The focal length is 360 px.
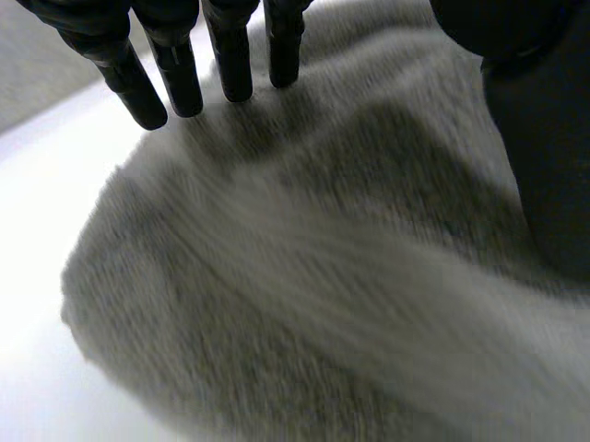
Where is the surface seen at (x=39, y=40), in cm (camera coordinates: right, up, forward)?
(-40.2, 28.9, 56.3)

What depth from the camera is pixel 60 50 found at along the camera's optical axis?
1.915 ft

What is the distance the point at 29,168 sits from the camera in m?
0.41

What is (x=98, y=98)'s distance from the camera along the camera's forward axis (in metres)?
0.54

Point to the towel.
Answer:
[304,276]

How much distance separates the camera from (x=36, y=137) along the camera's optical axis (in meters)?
0.50

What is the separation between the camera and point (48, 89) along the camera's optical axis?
59.3cm

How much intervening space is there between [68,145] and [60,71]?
26.4cm

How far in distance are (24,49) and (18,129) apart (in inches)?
4.84

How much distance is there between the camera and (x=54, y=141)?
0.45 meters

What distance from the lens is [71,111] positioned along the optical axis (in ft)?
1.75

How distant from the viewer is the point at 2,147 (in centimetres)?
51.8

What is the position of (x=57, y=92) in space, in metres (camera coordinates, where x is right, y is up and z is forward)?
(-0.401, 0.222, 0.603)
